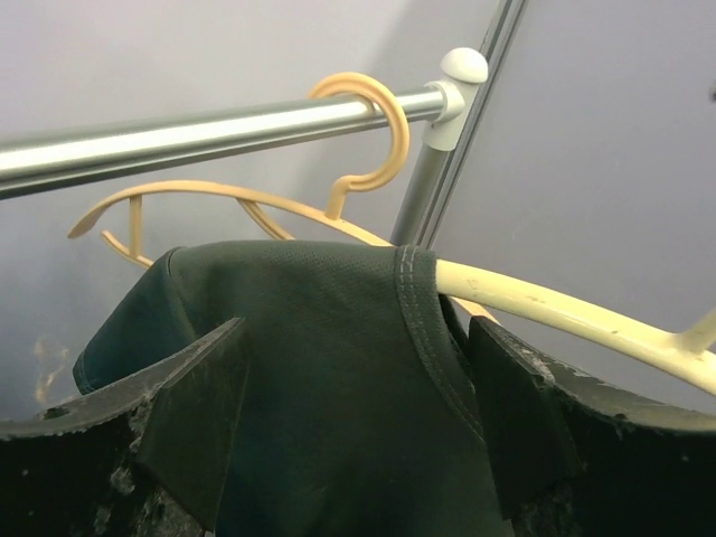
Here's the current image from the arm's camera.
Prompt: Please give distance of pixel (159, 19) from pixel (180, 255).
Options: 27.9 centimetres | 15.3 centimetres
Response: 27.9 centimetres

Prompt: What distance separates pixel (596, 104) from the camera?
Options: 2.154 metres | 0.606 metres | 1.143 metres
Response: 0.606 metres

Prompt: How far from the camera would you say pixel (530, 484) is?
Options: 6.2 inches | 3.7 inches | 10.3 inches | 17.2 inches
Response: 3.7 inches

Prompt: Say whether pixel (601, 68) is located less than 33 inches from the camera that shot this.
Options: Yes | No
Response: Yes

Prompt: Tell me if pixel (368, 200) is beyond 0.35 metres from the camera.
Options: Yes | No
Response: Yes

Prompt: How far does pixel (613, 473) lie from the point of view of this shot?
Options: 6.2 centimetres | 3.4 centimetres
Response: 6.2 centimetres

